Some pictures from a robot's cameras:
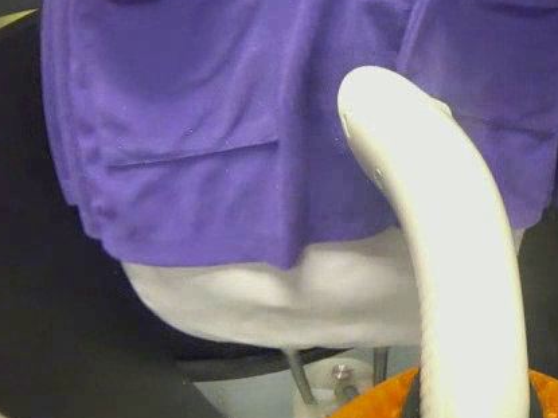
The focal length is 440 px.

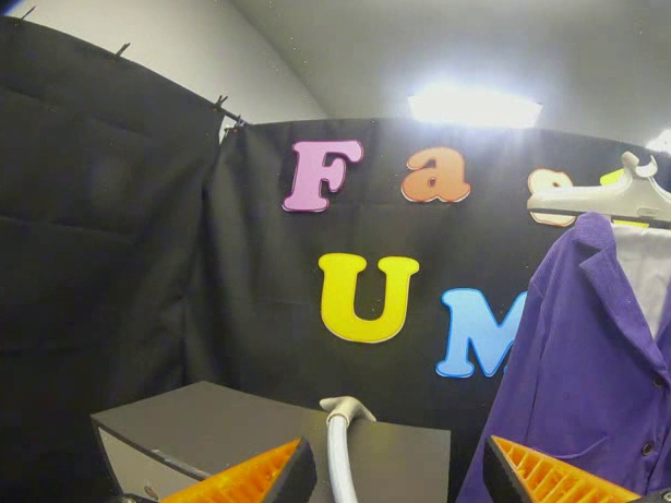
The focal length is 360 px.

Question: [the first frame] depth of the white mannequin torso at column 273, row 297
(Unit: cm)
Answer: Depth: 34 cm.

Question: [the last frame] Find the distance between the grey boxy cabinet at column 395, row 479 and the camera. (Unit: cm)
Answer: 35 cm or so.

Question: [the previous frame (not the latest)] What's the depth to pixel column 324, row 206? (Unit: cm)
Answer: Its depth is about 27 cm.

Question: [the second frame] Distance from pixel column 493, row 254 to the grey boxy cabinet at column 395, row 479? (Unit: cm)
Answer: Around 83 cm.

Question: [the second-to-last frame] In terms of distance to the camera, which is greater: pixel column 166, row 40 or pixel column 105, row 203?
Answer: Pixel column 105, row 203 sits farther back.

